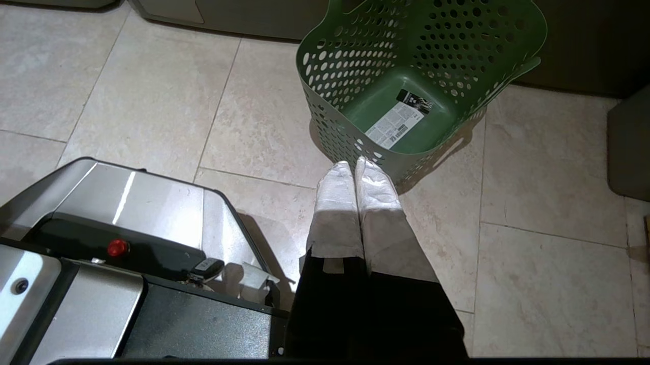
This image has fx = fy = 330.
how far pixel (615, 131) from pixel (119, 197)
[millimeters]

1051 millimeters

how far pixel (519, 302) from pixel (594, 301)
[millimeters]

164 millimeters

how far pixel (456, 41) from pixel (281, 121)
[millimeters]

428 millimeters

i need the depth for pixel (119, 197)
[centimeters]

49.8 centimeters

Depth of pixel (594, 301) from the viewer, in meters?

0.696 meters

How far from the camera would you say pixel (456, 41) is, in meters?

0.687 meters

